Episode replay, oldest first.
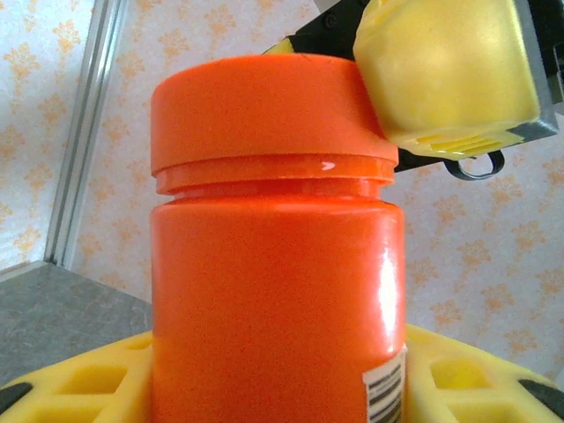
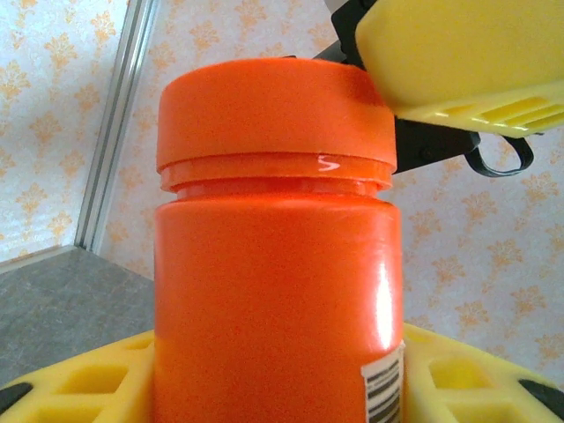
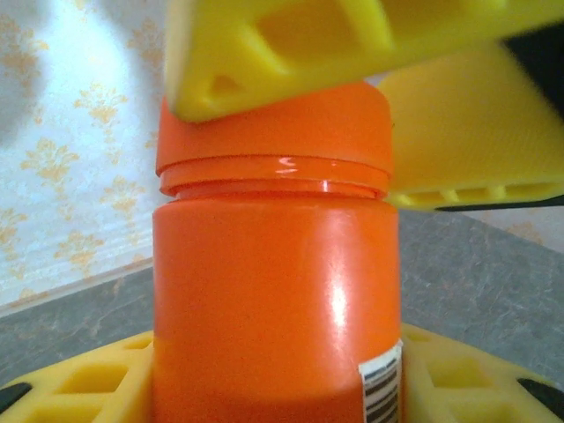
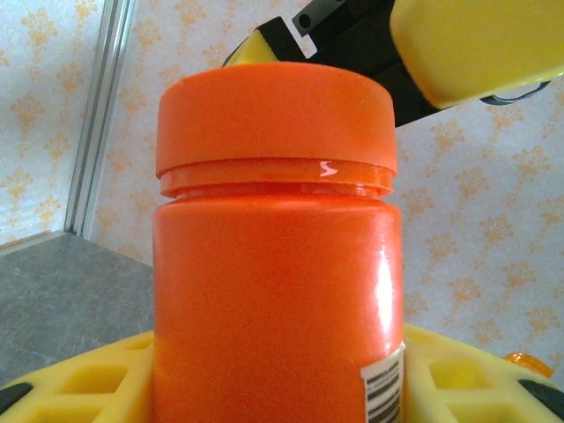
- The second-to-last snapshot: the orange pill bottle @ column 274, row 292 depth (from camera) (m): 0.054
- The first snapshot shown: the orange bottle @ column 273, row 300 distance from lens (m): 0.052
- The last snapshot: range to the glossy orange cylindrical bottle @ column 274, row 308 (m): 0.051
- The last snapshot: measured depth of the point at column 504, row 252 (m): 0.606
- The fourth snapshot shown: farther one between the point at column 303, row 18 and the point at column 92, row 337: point at column 92, row 337
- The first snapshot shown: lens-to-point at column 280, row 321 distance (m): 0.053
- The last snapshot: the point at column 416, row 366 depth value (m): 0.062
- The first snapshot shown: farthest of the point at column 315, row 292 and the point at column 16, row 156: point at column 16, row 156
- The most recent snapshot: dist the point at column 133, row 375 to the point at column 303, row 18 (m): 0.153
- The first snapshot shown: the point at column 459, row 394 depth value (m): 0.055
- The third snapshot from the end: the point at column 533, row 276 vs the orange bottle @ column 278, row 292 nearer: orange bottle @ column 278, row 292
